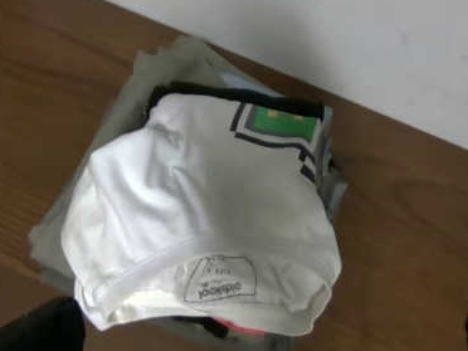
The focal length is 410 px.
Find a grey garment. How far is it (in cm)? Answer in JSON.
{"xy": [167, 71], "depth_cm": 45.9}
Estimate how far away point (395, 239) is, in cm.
50.2
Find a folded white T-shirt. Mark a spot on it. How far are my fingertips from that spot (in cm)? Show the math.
Where the fingertips would meet: at (273, 316), depth ~ 9.5 cm
Folded white T-shirt: at (206, 228), depth ~ 33.5 cm
Forward = object depth - fingertip depth = 33.5 - 9.5 = 24.0 cm
Right of the fingertips ~ -5.7 cm
Down from the fingertips ~ 1.3 cm
Distance = sqrt(forward**2 + right**2 + down**2) = sqrt(24.0**2 + (-5.7)**2 + 1.3**2) = 24.7 cm
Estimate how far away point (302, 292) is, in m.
0.352
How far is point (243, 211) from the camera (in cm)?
34.8
